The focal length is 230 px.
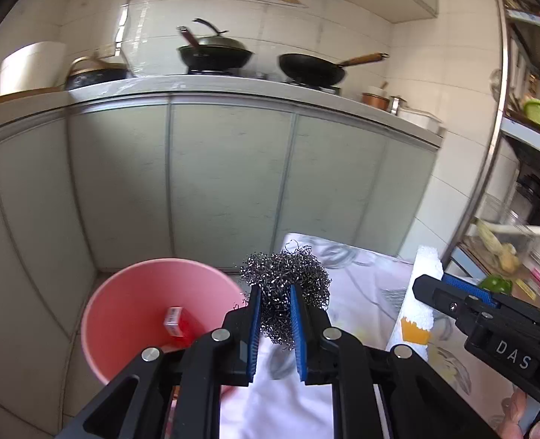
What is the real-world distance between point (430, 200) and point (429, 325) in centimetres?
111.5

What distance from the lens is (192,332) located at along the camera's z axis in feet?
1.237

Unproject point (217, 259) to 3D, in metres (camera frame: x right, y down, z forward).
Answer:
(-0.215, 0.162, 0.912)

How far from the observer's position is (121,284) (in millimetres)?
281

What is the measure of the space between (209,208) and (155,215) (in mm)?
200

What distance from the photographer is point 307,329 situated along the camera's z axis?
0.082 metres

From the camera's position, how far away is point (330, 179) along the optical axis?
2.777 feet

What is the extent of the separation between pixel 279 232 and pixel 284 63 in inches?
28.69

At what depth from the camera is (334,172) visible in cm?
83.2

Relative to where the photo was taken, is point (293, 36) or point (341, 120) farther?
point (293, 36)

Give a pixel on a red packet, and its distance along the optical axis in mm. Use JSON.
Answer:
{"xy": [176, 322], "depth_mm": 333}

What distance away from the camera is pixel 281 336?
13.0 centimetres

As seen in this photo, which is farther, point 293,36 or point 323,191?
point 293,36

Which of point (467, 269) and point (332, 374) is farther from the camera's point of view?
point (467, 269)

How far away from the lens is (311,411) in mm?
172

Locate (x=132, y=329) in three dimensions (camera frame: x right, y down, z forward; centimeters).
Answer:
(-22.9, 17.5, 30.0)

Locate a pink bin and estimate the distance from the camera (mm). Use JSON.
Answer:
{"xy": [129, 309], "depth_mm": 296}

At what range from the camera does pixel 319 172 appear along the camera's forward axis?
0.820m

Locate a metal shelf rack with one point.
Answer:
(496, 129)

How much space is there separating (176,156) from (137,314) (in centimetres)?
51.1
